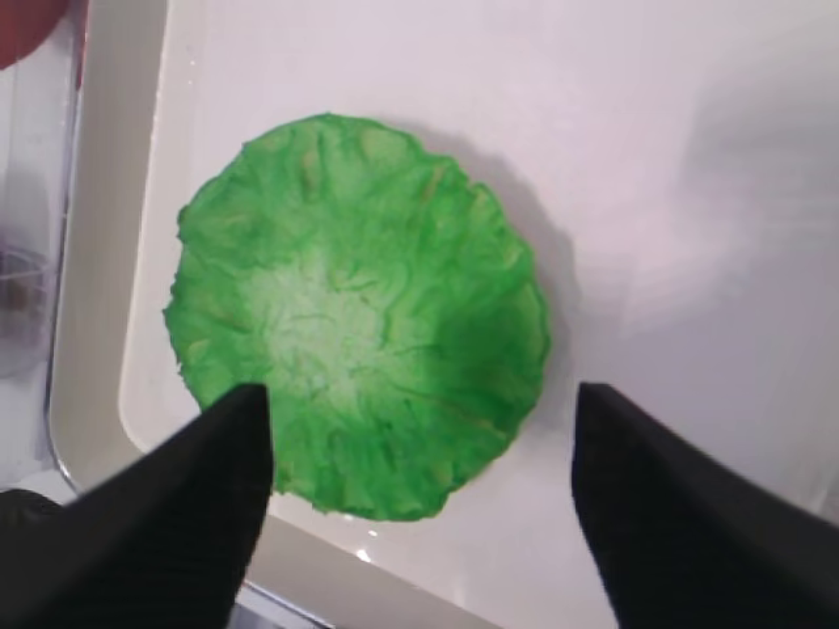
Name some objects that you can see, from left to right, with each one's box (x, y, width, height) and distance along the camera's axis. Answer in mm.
clear plastic container: [0, 0, 87, 377]; 211 mm
white plastic tray: [118, 0, 721, 629]; 171 mm
green toy lettuce: [164, 114, 387, 406]; 182 mm

